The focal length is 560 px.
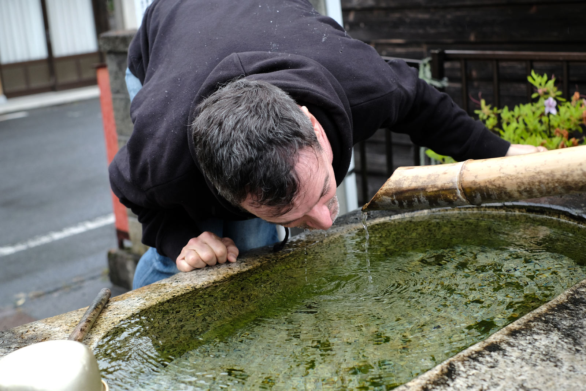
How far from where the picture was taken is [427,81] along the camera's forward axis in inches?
131

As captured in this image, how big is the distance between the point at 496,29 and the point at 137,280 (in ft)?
10.0

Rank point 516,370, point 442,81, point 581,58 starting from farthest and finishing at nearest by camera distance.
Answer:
1. point 442,81
2. point 581,58
3. point 516,370

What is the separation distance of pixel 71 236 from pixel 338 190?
3.06 metres

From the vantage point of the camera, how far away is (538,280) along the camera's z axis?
1.58m

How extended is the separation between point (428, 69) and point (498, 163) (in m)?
2.15

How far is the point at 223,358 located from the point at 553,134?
207 centimetres

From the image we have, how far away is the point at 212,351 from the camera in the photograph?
1.39m

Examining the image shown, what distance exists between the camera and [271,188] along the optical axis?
138 centimetres

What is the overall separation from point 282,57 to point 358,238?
72 centimetres

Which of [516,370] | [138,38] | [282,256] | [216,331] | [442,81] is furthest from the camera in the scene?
[442,81]

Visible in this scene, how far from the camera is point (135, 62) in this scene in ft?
7.46

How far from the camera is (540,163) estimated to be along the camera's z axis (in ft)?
4.13

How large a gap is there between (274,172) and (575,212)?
3.78ft

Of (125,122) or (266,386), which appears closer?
(266,386)

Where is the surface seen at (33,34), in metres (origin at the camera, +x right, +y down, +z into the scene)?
(-6.21, -3.84, 13.45)

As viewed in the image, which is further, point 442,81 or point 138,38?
point 442,81

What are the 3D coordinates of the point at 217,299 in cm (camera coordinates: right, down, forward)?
(-22, 30, 165)

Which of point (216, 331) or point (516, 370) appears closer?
point (516, 370)

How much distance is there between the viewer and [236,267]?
182 centimetres

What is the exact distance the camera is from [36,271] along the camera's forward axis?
432cm

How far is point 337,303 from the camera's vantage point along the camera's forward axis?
1.61 metres

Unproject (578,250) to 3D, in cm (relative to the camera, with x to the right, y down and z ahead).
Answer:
(87, 17, 172)
